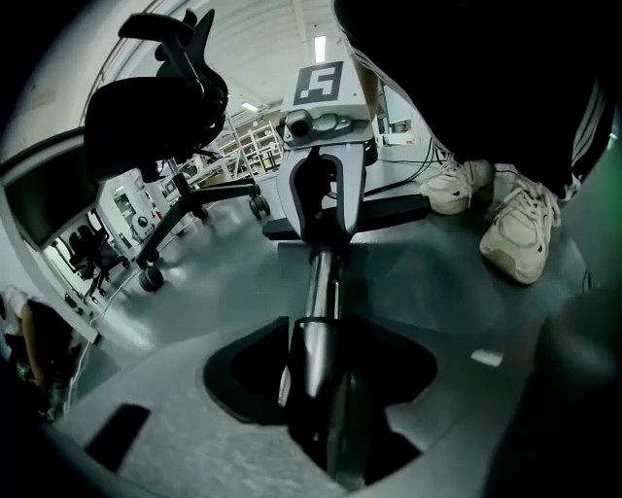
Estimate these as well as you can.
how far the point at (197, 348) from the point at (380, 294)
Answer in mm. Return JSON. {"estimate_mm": 251}
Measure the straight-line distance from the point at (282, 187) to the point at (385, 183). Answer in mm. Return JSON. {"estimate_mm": 409}
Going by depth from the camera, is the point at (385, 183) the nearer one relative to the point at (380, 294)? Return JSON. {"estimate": false}
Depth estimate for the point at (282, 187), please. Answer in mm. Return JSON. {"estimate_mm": 184}
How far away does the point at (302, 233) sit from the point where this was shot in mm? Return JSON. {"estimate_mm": 172}
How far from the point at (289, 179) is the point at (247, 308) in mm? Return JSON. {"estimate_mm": 186}
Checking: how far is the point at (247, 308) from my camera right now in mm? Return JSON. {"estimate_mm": 185}
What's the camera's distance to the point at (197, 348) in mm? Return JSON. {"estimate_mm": 145}
